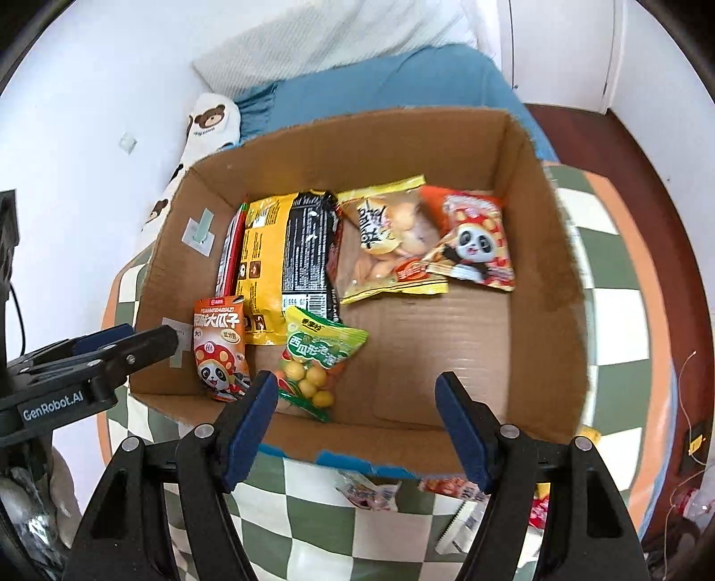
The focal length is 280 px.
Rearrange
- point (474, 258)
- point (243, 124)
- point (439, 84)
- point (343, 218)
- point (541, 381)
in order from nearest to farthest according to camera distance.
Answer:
1. point (541, 381)
2. point (474, 258)
3. point (343, 218)
4. point (439, 84)
5. point (243, 124)

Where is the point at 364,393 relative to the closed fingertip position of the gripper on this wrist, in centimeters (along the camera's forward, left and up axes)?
(9.5, -0.8, -4.0)

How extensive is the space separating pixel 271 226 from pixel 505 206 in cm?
22.5

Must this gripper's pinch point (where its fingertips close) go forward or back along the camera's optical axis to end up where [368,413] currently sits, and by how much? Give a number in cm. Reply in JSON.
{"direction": "forward", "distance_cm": 9.0}

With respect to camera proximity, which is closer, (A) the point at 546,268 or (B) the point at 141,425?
(A) the point at 546,268

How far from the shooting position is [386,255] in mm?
215

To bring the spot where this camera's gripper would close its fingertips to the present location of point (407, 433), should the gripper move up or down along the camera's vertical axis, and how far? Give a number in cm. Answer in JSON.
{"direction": "down", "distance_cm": 6.4}

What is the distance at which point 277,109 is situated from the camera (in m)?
1.01

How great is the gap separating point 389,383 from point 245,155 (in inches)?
9.84

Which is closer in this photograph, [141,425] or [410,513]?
[410,513]

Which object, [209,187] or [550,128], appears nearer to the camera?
[209,187]

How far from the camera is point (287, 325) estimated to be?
8.87 inches

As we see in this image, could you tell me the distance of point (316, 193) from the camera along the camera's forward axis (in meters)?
0.26

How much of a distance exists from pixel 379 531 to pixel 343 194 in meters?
0.34

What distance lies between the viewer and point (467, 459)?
2.87 inches

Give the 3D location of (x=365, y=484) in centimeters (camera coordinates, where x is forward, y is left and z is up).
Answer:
(21.8, -1.2, -16.9)

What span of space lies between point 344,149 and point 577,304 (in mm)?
220

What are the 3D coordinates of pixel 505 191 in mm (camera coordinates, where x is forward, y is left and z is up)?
(218, -145, 106)

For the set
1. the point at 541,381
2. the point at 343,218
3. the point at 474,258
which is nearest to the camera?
the point at 541,381

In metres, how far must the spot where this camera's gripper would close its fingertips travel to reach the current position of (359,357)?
0.10

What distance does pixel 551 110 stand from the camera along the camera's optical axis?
1114 millimetres

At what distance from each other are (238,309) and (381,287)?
12.7 cm

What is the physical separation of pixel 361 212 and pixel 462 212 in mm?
86

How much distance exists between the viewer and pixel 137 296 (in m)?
0.35

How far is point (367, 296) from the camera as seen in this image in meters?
0.23

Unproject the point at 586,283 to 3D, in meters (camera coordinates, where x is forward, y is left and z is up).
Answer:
(0.203, -0.235, 0.020)

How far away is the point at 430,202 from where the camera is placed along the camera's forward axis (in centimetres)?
22.8
